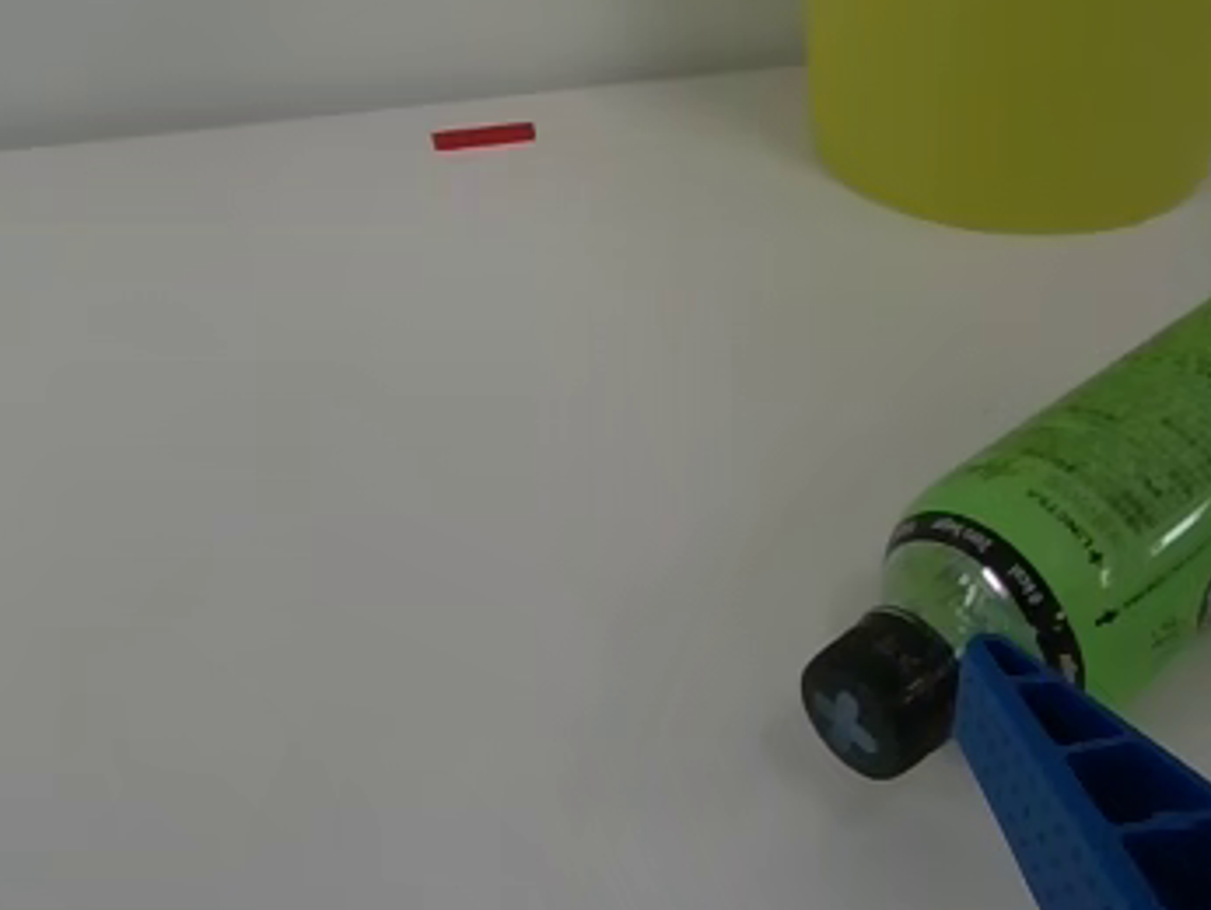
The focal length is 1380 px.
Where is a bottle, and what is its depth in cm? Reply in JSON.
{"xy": [1146, 505], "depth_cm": 30.6}
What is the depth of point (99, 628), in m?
0.378
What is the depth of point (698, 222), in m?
0.542
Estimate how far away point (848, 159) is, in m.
0.545
